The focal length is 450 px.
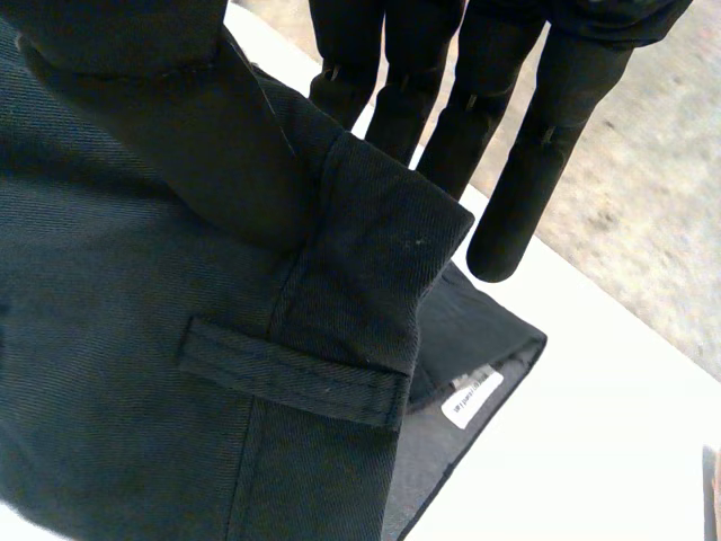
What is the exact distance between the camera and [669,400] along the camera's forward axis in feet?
1.39

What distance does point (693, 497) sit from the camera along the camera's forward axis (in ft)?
1.06

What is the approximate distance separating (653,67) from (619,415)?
1.338 ft

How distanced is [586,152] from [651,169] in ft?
0.25

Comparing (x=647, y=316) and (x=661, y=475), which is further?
(x=647, y=316)

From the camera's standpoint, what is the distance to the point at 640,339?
0.51 meters

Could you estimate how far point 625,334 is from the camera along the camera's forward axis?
0.51 m

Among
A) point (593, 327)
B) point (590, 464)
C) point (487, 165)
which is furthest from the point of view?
point (487, 165)

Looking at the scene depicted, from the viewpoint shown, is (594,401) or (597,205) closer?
(594,401)

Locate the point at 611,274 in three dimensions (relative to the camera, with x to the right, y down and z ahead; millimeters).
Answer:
(335, 10, 580)

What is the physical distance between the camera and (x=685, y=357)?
1.786ft

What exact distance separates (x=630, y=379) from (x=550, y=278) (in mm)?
143

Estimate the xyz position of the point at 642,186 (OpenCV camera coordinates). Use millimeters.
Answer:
(352, -99, 541)

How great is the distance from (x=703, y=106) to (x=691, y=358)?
0.988 ft

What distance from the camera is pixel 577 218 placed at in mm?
590

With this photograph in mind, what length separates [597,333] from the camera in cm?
46.6

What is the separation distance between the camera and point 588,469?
297 mm
